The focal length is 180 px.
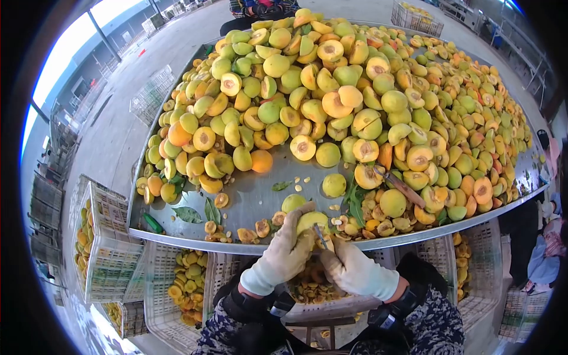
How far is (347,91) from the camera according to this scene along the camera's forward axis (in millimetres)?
340

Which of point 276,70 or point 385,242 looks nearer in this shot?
point 385,242

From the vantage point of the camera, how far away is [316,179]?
1.400 feet

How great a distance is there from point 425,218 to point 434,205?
41 millimetres

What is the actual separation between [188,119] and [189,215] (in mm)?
255

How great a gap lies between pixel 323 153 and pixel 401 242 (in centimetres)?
26.5

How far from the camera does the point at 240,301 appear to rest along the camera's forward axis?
22.6 cm

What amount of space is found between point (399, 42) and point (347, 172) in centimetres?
75.0

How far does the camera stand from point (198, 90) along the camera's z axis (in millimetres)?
404

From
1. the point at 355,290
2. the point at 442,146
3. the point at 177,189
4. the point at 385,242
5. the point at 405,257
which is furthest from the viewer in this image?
the point at 405,257

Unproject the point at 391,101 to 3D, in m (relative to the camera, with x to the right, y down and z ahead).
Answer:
(0.204, -0.173, 0.335)

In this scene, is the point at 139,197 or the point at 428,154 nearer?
the point at 428,154

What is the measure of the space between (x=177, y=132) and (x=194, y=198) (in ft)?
0.610

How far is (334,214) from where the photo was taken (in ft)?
1.289

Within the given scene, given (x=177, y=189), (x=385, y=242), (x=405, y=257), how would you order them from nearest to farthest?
(x=385, y=242) → (x=177, y=189) → (x=405, y=257)

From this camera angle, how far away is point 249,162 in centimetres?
41.8

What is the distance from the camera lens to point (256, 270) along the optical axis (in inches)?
9.40

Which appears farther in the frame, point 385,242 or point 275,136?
point 275,136

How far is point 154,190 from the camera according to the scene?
427 millimetres

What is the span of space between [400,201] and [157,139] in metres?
0.754

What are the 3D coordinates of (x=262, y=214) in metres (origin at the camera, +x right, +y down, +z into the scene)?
(-0.083, 0.081, 0.411)

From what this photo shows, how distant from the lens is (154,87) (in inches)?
41.46

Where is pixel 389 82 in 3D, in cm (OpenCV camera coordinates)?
(21.6, -22.8, 34.5)
